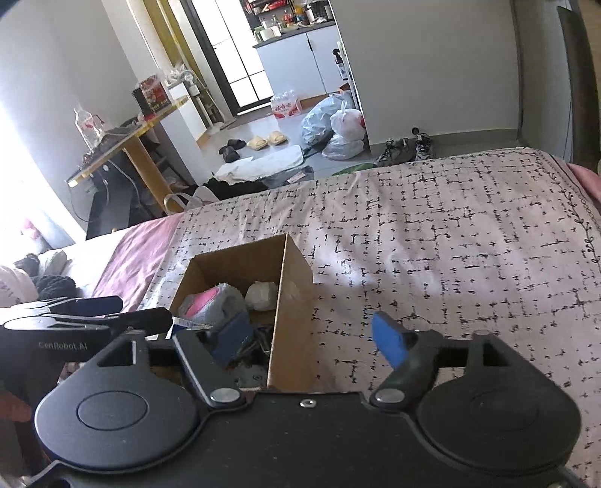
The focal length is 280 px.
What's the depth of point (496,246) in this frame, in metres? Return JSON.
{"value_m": 0.336}
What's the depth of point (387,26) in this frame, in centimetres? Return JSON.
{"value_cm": 96.1}
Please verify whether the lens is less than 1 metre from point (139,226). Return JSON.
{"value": true}
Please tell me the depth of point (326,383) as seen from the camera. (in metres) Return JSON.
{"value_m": 0.284}
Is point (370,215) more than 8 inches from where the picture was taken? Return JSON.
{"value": true}
